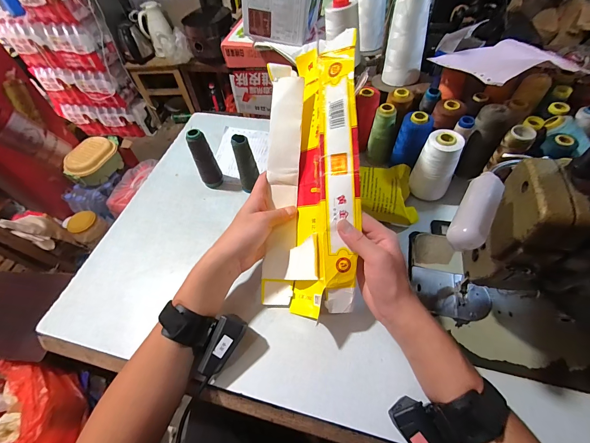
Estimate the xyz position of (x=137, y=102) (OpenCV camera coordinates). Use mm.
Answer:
(-1044, -794, 1879)

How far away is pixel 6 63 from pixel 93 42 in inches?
25.32

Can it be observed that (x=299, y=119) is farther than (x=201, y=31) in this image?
No

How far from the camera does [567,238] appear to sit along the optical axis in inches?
8.10

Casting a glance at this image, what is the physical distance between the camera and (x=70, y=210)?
1.364 m

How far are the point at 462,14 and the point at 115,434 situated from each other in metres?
0.883

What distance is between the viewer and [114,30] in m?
1.681

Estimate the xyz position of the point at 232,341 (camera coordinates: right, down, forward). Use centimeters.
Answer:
(-7.4, 14.0, 33.0)

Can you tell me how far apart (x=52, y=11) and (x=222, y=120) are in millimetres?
1578

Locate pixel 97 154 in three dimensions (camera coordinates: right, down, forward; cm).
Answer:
(-90.5, -30.7, 129.7)

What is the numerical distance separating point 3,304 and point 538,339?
125.7 centimetres

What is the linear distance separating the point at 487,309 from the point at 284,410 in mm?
285

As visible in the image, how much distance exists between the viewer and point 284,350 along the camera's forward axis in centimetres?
35.9

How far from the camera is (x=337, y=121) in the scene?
33.1cm

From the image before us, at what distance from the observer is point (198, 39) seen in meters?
1.539

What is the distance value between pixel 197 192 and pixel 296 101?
25.9 cm

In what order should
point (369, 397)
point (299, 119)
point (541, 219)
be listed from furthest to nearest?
point (299, 119) → point (369, 397) → point (541, 219)

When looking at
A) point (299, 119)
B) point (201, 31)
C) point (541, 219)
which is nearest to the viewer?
point (541, 219)

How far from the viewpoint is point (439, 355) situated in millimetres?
277

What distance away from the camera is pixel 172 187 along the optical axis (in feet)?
1.782

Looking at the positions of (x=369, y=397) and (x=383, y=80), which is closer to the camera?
(x=369, y=397)

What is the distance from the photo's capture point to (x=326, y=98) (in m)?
0.338

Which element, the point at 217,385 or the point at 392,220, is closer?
the point at 217,385
